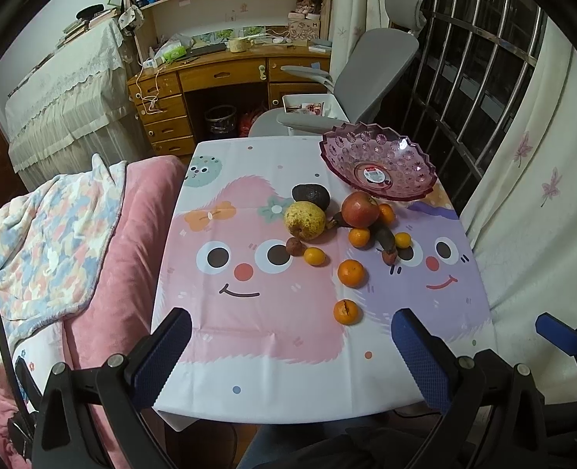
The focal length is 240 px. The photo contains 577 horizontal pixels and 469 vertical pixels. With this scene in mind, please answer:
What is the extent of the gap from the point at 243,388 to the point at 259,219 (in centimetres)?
31.3

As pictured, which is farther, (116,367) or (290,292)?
(290,292)

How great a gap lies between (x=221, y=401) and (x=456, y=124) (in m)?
0.935

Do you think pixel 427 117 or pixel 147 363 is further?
pixel 427 117

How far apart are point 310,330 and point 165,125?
4.842 ft

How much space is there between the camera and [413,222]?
1.540ft

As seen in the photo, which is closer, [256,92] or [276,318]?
[276,318]

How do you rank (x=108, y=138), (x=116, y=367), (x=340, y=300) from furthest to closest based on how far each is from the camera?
(x=108, y=138), (x=340, y=300), (x=116, y=367)

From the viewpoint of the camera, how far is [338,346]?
1.115ft

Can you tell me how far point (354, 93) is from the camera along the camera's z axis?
778 mm

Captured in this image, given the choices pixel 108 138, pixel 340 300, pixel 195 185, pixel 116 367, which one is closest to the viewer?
pixel 116 367

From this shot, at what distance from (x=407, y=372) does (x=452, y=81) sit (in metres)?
0.840

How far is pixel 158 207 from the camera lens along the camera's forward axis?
0.695 m

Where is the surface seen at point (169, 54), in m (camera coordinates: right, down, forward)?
(-0.698, -1.068, 0.972)

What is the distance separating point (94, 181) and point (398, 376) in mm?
1140

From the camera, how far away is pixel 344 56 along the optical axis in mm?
855

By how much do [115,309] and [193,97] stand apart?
1.312m

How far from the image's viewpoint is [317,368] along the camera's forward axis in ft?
1.057

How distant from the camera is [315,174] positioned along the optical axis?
21.38 inches

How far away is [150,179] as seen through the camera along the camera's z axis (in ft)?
2.378

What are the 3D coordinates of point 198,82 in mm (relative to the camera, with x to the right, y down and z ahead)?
(-494, -843, 1057)

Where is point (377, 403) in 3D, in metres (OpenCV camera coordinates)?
(0.140, 0.262, 0.285)

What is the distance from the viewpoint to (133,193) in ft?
2.281
